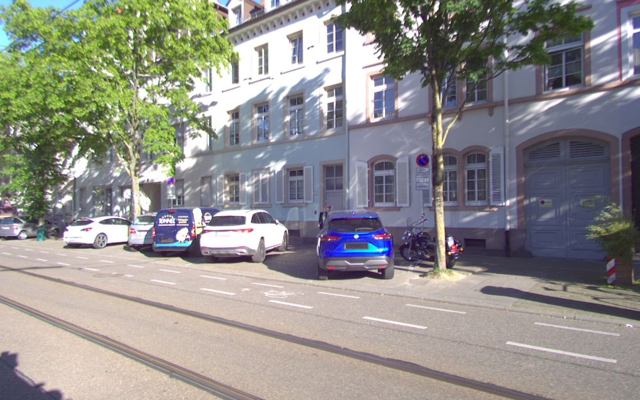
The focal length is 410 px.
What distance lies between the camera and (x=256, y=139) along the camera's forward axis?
2056cm

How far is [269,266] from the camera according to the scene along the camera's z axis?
514 inches

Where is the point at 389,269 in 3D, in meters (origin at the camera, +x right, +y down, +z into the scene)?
(1.53, 1.49, 9.14)

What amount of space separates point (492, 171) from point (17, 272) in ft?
48.5

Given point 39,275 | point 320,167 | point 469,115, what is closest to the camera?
point 39,275

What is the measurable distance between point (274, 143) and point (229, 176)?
11.3 feet

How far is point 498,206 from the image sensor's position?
13.4 meters

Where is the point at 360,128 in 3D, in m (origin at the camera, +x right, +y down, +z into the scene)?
(1.60, -2.76, 16.57)

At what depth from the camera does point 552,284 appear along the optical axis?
9.03 metres

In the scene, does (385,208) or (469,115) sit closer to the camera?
(469,115)

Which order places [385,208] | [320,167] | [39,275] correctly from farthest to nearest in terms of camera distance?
[320,167], [385,208], [39,275]

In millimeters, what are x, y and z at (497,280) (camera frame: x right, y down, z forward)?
(4115, 1813, 9731)

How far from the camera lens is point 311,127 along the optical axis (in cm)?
1823

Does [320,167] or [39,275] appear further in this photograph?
[320,167]

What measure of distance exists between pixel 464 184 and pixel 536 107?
10.1 ft

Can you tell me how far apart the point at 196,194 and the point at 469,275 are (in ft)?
55.1

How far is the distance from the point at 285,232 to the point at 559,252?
9.08 m

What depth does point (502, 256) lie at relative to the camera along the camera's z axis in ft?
43.6

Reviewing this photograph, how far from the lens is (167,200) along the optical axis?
818 inches

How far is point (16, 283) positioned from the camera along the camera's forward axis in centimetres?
947

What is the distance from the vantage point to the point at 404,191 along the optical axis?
15.4m

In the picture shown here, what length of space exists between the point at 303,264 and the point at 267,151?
319 inches

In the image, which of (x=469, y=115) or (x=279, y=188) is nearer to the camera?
(x=469, y=115)
